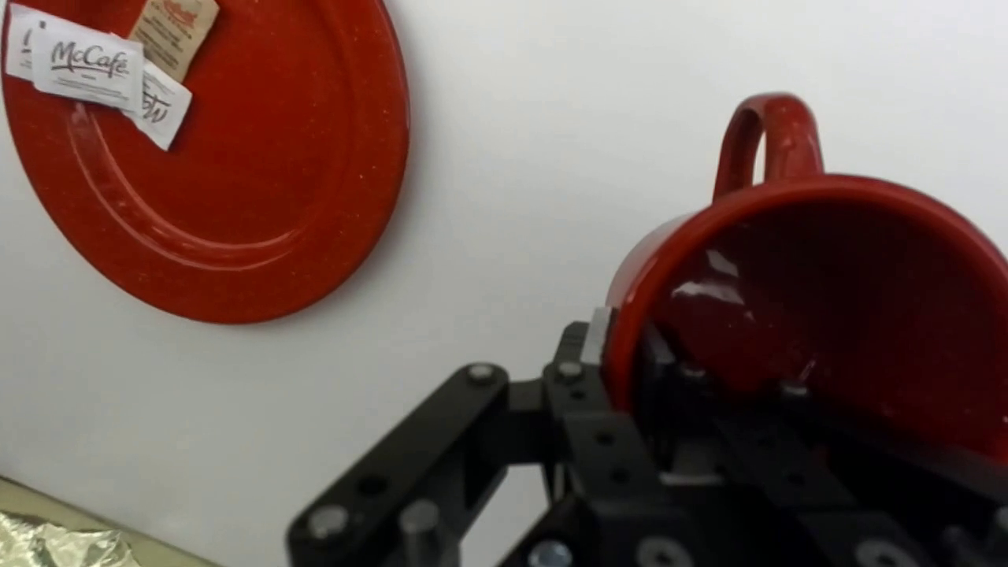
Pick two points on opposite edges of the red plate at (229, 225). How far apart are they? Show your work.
True size ≈ 16.3 cm
Opposite edges: (194, 60), (283, 315)
Size in the image = sqrt((283 - 194)^2 + (315 - 60)^2) = 270 px
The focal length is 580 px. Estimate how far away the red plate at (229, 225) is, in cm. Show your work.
Distance = focal length * true size / size in the image = 580 * 16.3 / 270 = 35.0 cm
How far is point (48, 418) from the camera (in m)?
0.445
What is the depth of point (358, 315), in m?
0.374
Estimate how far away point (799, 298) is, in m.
0.195
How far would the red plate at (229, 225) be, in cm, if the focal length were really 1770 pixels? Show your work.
Distance = focal length * true size / size in the image = 1770 * 16.3 / 270 = 106.9 cm
